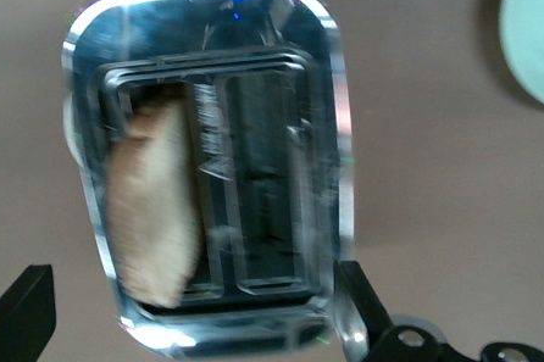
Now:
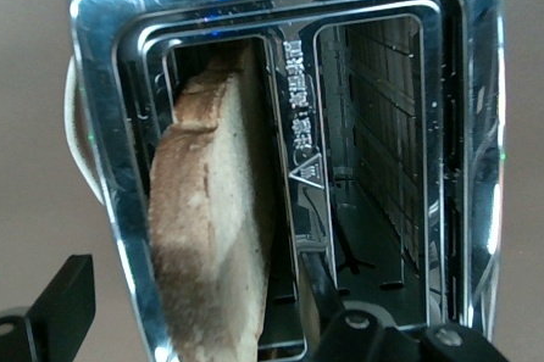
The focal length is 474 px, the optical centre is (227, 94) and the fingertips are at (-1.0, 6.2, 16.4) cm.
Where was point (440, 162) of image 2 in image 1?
[306, 167]
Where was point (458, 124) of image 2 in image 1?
[314, 142]
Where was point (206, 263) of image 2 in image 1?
[138, 218]
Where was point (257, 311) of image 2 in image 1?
[185, 260]
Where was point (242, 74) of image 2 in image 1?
[176, 105]
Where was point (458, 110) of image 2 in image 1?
[314, 133]
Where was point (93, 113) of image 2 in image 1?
[80, 125]
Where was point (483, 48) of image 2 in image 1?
[327, 94]
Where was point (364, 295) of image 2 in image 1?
[269, 258]
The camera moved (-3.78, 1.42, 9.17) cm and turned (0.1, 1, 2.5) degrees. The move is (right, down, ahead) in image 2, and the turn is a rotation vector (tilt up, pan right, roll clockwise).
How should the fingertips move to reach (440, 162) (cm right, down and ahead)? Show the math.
Match in image 1: (306, 167)
Lens distortion: small
Without the rotation = (306, 167) rotated by (-0.1, -1, -2.5) degrees = (301, 164)
Disparity in x = 301 - 440 = -139 px
Pixels from centre = 301 - 227 = 74 px
Depth = (focal length * move right - pixels from centre * move ahead) / disparity = (474 * (-3.78) - 74 * 9.17) / (-139) = (-1791.72 - 678.58) / (-139) = -2470.3 / (-139) = 17.8 cm
Right of the camera = (x - centre x) * depth / focal length = (440 - 227) * 17.8 / 474 = 8.0 cm
Down from the camera = (y - centre y) * depth / focal length = (162 - 94) * 17.8 / 474 = 2.6 cm
Offset = (right, down, depth) - fingertips = (8.0, 2.6, 17.8) - (-1.0, 6.2, 16.4) = (9.0, -3.6, 1.4) cm
Would closing now pinch that exact spot? no
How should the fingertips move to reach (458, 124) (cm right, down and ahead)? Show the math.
Match in image 1: (314, 142)
Lens distortion: small
Without the rotation = (314, 142) rotated by (-0.1, -1, -2.5) degrees = (308, 139)
Disparity in x = 308 - 458 = -150 px
Pixels from centre = 308 - 227 = 81 px
Depth = (focal length * move right - pixels from centre * move ahead) / disparity = (474 * (-3.78) - 81 * 9.17) / (-150) = (-1791.72 - 742.77) / (-150) = -2534.49 / (-150) = 16.9 cm
Right of the camera = (x - centre x) * depth / focal length = (458 - 227) * 16.9 / 474 = 8.2 cm
Down from the camera = (y - centre y) * depth / focal length = (124 - 94) * 16.9 / 474 = 1.1 cm
Offset = (right, down, depth) - fingertips = (8.2, 1.1, 16.9) - (-1.0, 6.2, 16.4) = (9.2, -5.1, 0.5) cm
Would closing now pinch that exact spot? no
